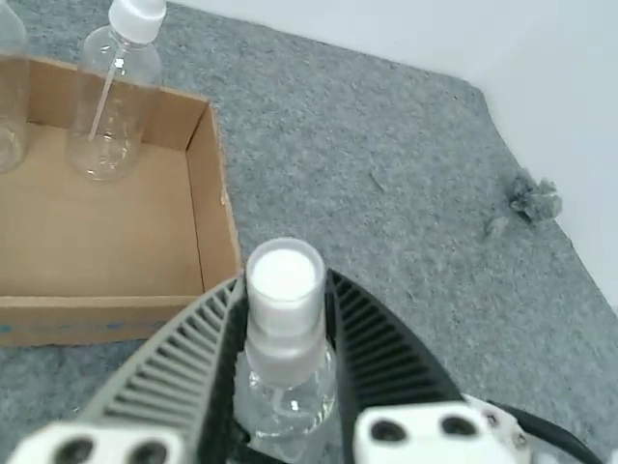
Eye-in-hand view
- the box floor at 98,226 → the spot at 188,293 length: 0.07 meters
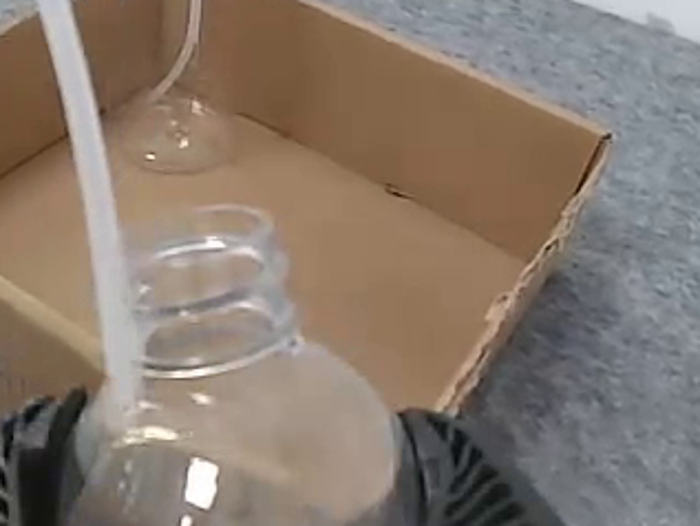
- the spot at 564,98 → the cardboard box at 217,195 length: 0.16 meters
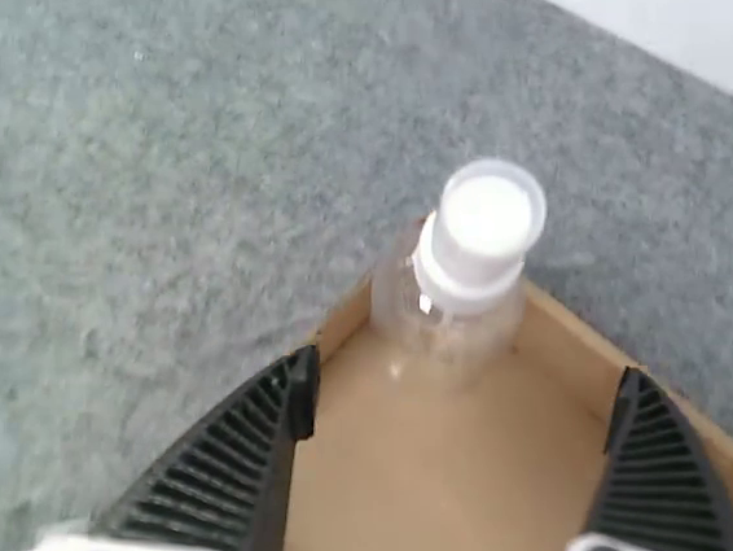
- the spot at 490,529 → the box at 391,481 length: 0.05 meters
